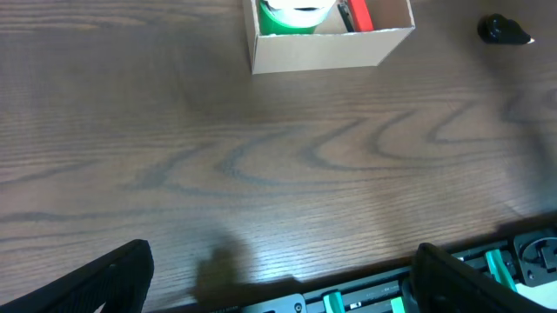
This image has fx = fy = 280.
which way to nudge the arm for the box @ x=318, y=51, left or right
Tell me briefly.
In the photo, the box @ x=318, y=51 is found to the right of the gripper.

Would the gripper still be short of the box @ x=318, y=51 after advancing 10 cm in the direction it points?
yes

